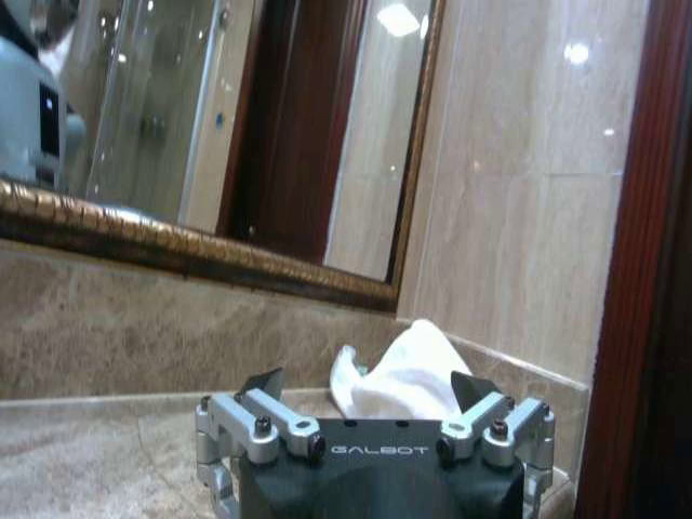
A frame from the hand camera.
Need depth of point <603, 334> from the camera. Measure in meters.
0.581 m
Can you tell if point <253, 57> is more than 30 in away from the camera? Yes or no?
yes
